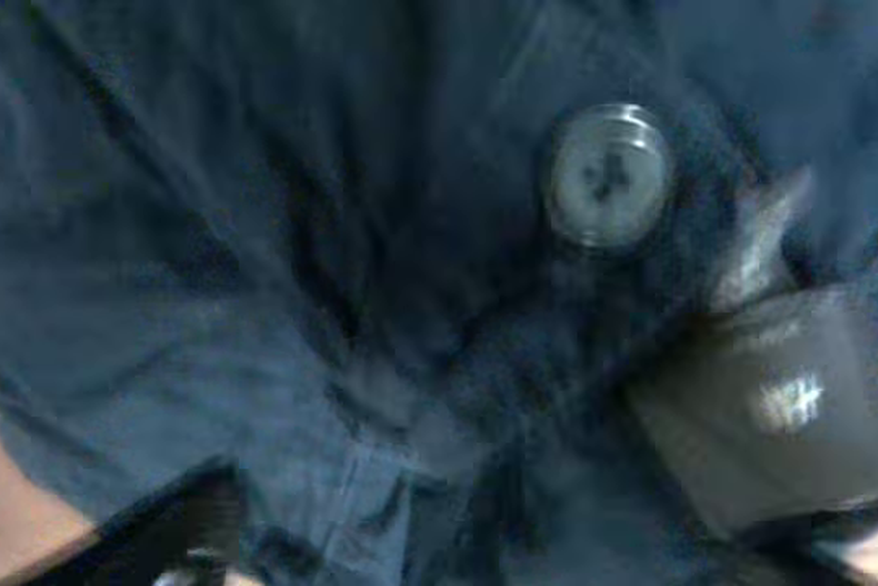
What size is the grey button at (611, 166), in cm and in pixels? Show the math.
Actual size: about 3.3 cm
Opposite edges: (598, 248), (622, 103)
Size in the image = sqrt((622 - 598)^2 + (248 - 103)^2) = 147 px
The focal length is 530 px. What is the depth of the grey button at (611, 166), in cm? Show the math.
Depth = focal length * actual size / size in the image = 530 * 3.3 / 147 = 11.9 cm
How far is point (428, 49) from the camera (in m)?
0.133
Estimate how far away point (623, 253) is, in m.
0.125
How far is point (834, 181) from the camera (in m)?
0.107
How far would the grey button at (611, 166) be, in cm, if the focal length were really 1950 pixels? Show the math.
Depth = focal length * actual size / size in the image = 1950 * 3.3 / 147 = 43.8 cm
